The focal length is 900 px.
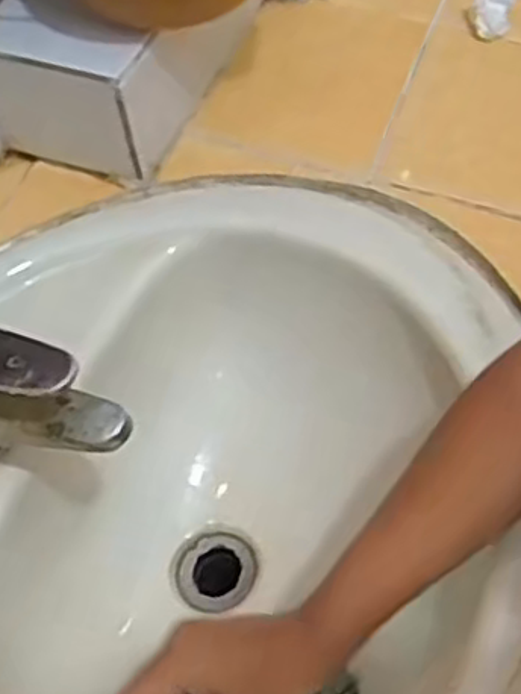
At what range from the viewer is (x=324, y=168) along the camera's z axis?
693 mm

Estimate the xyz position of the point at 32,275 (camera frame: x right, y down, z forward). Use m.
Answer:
(-0.160, -0.054, 0.670)

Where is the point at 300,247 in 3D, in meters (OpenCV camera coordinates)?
(0.030, -0.075, 0.666)

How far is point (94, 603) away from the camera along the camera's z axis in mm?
671

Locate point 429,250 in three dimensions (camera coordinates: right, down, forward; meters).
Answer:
(0.126, -0.072, 0.660)

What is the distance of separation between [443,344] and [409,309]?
0.038 metres

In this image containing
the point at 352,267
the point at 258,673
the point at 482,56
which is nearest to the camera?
the point at 258,673

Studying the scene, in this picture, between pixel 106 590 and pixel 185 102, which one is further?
pixel 185 102

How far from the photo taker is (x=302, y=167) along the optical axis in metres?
0.696

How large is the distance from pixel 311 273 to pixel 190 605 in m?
0.253

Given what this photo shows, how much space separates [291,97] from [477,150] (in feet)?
0.536

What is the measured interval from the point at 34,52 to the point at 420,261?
30.8 centimetres

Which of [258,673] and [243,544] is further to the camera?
[243,544]

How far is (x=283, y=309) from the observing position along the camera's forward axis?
2.268 ft

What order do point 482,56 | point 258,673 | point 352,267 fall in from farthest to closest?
point 482,56 → point 352,267 → point 258,673

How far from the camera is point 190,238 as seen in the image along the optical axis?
679 millimetres

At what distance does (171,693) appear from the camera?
20.62 inches

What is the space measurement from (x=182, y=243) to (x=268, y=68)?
0.598ft

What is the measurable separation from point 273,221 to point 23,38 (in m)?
0.217

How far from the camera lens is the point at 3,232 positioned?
699 mm

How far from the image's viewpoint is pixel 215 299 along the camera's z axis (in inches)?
27.54

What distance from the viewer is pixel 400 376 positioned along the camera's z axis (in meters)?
0.672
